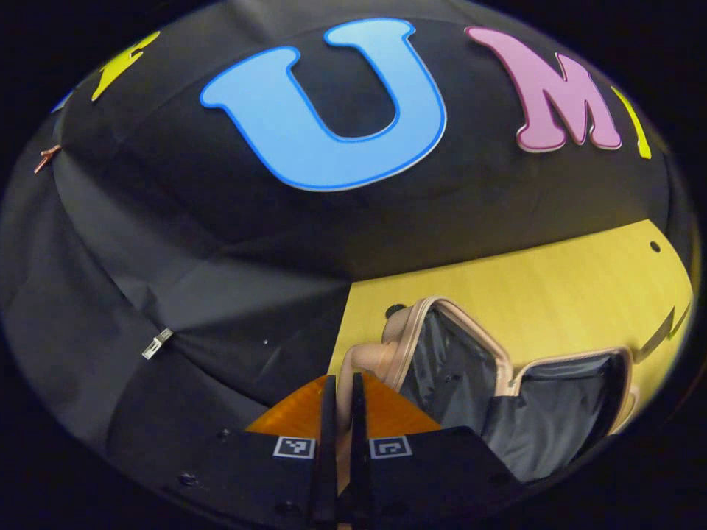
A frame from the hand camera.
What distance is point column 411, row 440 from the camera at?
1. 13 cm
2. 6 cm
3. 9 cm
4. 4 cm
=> 2. 6 cm
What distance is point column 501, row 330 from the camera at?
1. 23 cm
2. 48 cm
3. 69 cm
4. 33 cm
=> 4. 33 cm
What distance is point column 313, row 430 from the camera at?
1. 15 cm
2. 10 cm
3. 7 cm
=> 3. 7 cm
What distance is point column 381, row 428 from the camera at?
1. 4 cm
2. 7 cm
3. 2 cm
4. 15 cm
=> 2. 7 cm
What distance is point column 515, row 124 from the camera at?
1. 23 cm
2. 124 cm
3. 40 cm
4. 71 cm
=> 1. 23 cm
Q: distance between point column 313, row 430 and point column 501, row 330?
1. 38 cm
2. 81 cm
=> 1. 38 cm
